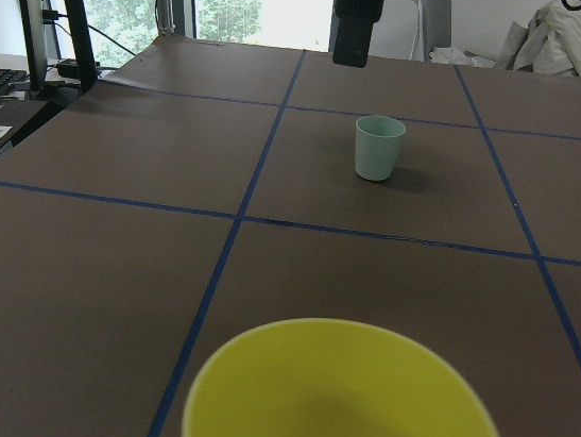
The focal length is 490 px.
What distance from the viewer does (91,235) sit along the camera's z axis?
0.624m

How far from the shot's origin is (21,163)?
0.754m

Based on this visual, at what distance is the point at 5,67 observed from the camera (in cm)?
134.6

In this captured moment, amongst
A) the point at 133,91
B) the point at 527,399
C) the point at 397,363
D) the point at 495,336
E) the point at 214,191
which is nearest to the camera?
the point at 397,363

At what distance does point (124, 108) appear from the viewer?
93.7cm

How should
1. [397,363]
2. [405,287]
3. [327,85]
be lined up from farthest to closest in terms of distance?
[327,85] → [405,287] → [397,363]

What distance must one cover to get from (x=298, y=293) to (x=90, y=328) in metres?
0.224

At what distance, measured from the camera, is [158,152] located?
809 millimetres

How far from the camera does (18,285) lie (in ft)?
1.787

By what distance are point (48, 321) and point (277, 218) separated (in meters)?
0.309

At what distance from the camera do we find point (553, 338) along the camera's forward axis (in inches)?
21.14

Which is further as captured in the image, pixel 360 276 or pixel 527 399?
pixel 360 276

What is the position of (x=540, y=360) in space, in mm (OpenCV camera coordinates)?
(256, 146, 511)

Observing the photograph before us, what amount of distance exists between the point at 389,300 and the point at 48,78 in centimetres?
104.6

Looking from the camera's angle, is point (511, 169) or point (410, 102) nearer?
point (511, 169)

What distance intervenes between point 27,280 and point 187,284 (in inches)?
7.03

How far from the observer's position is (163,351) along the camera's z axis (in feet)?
1.597

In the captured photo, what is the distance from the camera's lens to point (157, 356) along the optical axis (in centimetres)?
48.2

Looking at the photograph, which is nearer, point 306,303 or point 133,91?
point 306,303

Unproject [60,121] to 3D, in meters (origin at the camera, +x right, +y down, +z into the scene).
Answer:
(-0.414, -0.174, 0.878)

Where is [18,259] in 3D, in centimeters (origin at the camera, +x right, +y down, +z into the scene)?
(-32.0, 4.9, 57.8)

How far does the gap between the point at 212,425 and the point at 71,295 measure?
42.8 centimetres

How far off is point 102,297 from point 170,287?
0.240 feet
